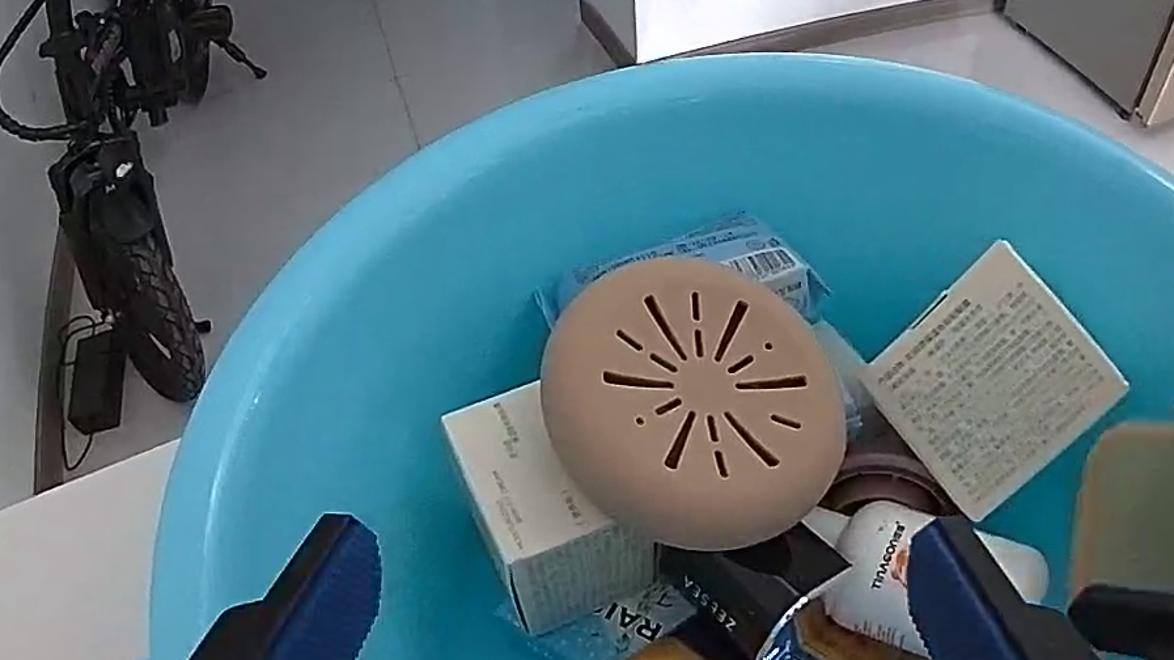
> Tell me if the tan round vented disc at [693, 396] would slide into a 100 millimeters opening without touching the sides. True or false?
True.
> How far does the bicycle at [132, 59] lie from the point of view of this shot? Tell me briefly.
Its depth is about 1230 millimeters.
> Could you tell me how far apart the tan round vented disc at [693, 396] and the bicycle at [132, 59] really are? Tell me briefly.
About 1493 millimeters.
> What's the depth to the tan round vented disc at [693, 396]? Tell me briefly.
Approximately 202 millimeters.
